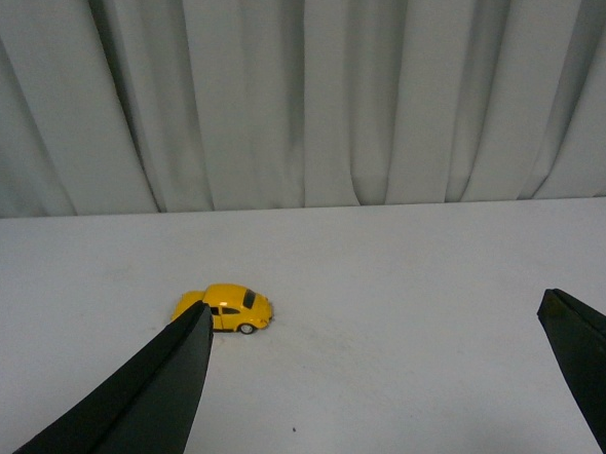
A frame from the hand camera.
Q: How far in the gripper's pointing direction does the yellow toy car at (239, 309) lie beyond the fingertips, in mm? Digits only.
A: 214
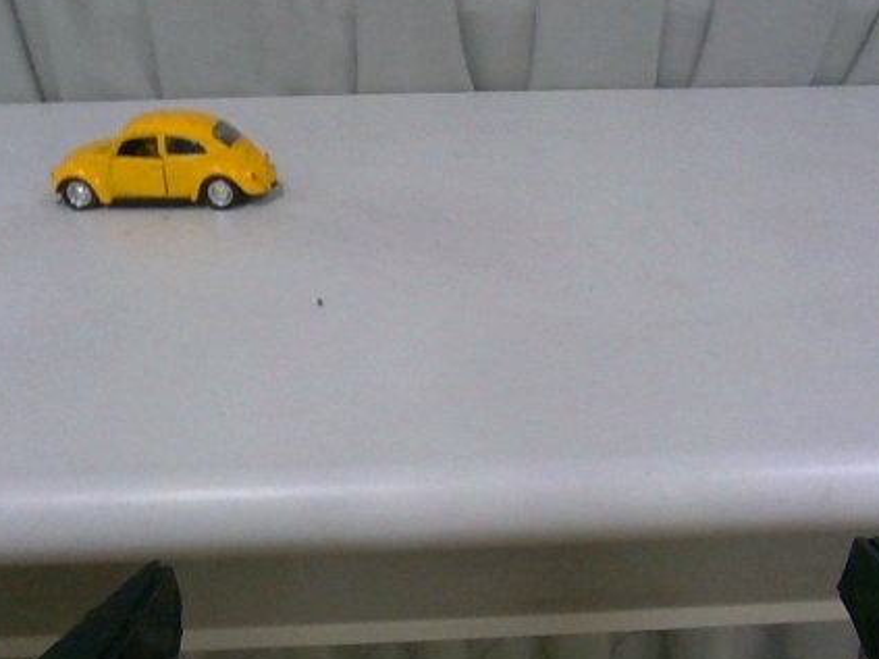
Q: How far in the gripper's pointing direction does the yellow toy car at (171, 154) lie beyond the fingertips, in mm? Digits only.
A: 381
